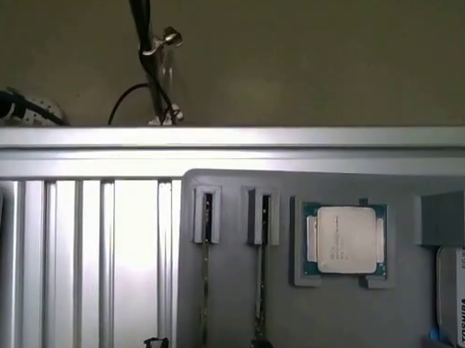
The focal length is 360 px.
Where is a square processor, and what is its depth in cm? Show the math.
Location: (345, 237)
Endpoints: (306, 239), (384, 241)
Span in pixels = sqrt((384 - 306)**2 + (241 - 239)**2) = 78 px
Real span ~ 5.0 cm
Depth = focal length * real span / span in pixels = 360 * 5.0 / 78 = 23.1 cm
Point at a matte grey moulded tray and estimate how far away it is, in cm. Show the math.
Location: (343, 330)
Endpoints: (178, 300), (435, 300)
Span in pixels = 435 - 178 = 257 px
Real span ~ 17.1 cm
Depth = focal length * real span / span in pixels = 360 * 17.1 / 257 = 24.0 cm
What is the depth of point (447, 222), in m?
0.218
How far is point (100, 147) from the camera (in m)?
0.255
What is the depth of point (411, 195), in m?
0.243
